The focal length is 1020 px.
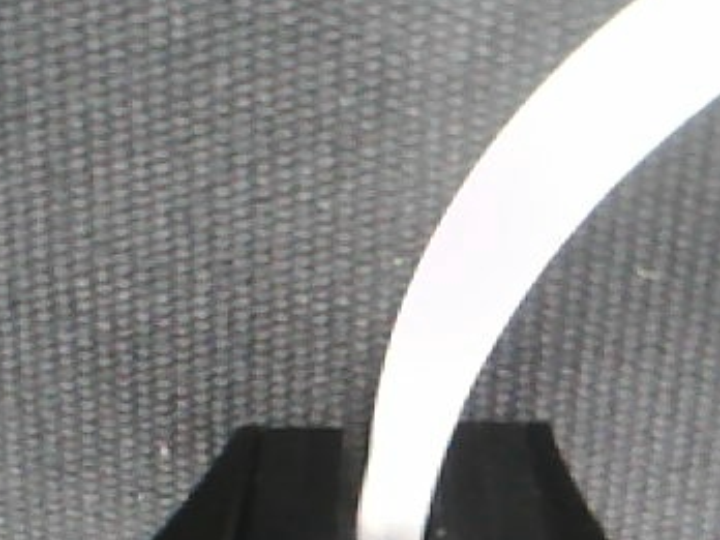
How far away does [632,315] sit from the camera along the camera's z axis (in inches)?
4.66

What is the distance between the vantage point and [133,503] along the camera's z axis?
13.4cm

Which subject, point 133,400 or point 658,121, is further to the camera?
point 133,400

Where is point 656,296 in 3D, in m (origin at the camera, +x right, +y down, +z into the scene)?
(0.034, 0.003, 0.117)

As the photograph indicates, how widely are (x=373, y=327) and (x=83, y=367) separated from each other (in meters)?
0.04

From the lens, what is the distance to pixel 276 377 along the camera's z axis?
12.7 centimetres

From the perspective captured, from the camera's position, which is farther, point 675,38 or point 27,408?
point 27,408

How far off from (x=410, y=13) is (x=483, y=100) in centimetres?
1.2

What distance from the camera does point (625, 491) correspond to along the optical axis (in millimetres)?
126

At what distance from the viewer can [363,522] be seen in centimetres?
11.1

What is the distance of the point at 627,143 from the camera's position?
0.327 feet

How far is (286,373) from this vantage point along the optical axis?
0.13 m

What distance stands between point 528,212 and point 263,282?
0.04 metres

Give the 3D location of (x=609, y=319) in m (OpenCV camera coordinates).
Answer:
(0.029, 0.006, 0.119)

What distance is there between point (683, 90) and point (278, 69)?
0.142 feet

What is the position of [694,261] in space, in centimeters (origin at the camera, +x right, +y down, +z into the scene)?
(3.8, -0.1, 11.6)

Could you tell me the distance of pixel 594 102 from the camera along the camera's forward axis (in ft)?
0.33

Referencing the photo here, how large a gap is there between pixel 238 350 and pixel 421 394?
0.089ft

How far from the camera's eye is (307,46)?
11.2 centimetres

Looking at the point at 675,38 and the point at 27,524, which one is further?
the point at 27,524
